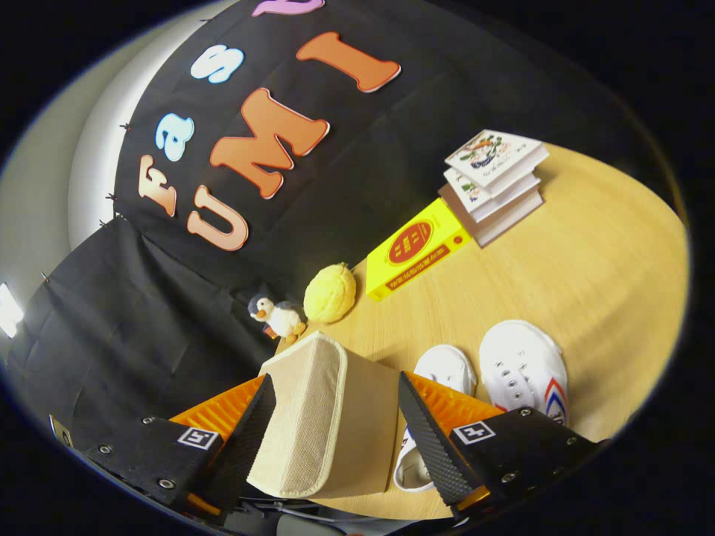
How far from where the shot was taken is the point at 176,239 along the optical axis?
0.994 m

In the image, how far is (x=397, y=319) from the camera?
0.477 metres

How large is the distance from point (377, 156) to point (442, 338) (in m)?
0.616

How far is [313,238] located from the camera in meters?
0.926

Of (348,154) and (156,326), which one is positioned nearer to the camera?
(348,154)

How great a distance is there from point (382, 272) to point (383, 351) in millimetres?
226

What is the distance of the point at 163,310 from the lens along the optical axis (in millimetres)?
931

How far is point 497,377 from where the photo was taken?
196 millimetres

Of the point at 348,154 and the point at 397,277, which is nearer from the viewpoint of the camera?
the point at 397,277

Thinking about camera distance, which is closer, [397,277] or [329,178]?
[397,277]

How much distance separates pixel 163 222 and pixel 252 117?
2.563 ft

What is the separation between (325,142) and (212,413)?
786mm

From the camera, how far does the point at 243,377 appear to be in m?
1.075

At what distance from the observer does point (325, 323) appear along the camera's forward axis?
71.7cm

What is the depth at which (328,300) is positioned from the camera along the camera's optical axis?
0.625 metres

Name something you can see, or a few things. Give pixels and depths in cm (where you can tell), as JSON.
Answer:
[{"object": "storage box", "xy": [325, 417], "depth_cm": 21.5}, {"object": "table", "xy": [593, 283]}]

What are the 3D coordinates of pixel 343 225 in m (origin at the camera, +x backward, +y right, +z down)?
(-0.867, -0.048, -0.177)

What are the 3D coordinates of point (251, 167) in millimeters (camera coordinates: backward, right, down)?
(-735, -362, -411)
